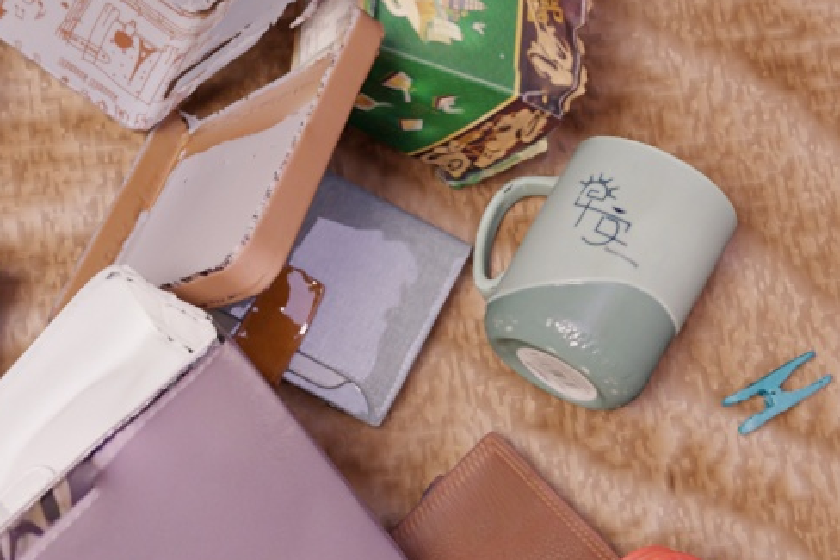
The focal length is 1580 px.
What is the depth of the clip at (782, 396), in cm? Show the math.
Endpoints: (738, 431), (832, 376)
Real size ≈ 5.3 cm
Apparent size = √((832 - 738)² + (431 - 376)²) = 109 px
Distance = focal length × real size / apparent size = 1580 × 5.3 / 109 = 76.8 cm
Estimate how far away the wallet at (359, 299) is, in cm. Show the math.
Endpoints: (402, 209), (308, 393)
Real size ≈ 9.7 cm
Apparent size = √((402 - 308)² + (393 - 209)²) = 207 px
Distance = focal length × real size / apparent size = 1580 × 9.7 / 207 = 74.0 cm
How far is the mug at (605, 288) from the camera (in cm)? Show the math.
Endpoints: (657, 147), (521, 377)
Real size ≈ 12.5 cm
Apparent size = √((657 - 521)² + (377 - 147)²) = 267 px
Distance = focal length × real size / apparent size = 1580 × 12.5 / 267 = 74.0 cm
